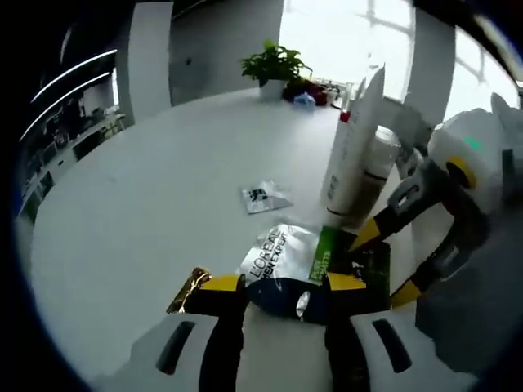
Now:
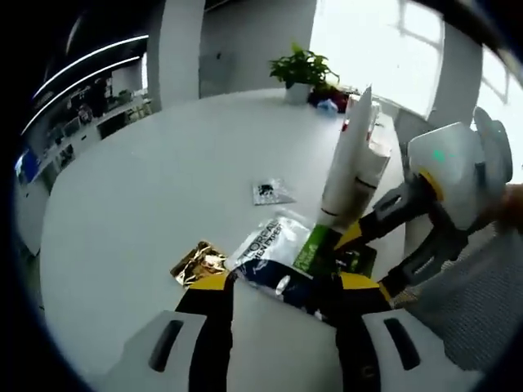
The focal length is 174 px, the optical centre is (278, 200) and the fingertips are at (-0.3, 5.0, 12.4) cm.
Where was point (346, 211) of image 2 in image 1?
[355, 209]
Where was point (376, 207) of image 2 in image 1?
[391, 200]
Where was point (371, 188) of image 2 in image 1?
[381, 180]
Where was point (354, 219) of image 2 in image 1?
[363, 217]
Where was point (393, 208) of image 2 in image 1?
[411, 200]
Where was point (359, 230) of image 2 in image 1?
[376, 228]
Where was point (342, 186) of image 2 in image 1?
[351, 181]
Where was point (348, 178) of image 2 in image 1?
[357, 171]
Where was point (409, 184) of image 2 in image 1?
[424, 172]
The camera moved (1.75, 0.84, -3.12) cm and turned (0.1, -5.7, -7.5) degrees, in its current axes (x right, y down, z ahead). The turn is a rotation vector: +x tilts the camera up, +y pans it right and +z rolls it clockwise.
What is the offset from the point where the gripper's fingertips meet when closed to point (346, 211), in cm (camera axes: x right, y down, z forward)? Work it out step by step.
In image 1: (355, 209)
Lens distortion: small
With the camera's turn undone = (355, 209) rotated by (-0.1, 5.7, 7.5) degrees = (375, 221)
Disparity in x = 375 − 346 = 29 px
Pixels from centre = 375 − 278 = 97 px
Depth = (focal length × move right − pixels from centre × move ahead) ÷ disparity = (174 × 1.75 − 97 × (-3.12)) ÷ 29 = (304.5 − (-302.64)) ÷ 29 = 607.14 ÷ 29 = 20.9 cm
Right of the camera ≈ 8.7 cm
Down from the camera ≈ 1.4 cm
From the fingertips = (right, down, depth) − fingertips = (8.7, 1.4, 20.9) − (-0.3, 5.0, 12.4) = (9.0, -3.6, 8.5) cm
Between the fingers? no
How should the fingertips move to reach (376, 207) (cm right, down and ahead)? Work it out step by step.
In image 1: (391, 200)
Lens distortion: too large to triangulate
Estimated depth ≈ 16.4 cm
Right of the camera ≈ 10.4 cm
Down from the camera ≈ 0.6 cm
From the fingertips = (right, down, depth) − fingertips = (10.4, 0.6, 16.4) − (-0.3, 5.0, 12.4) = (10.7, -4.4, 4.0) cm
Between the fingers? no
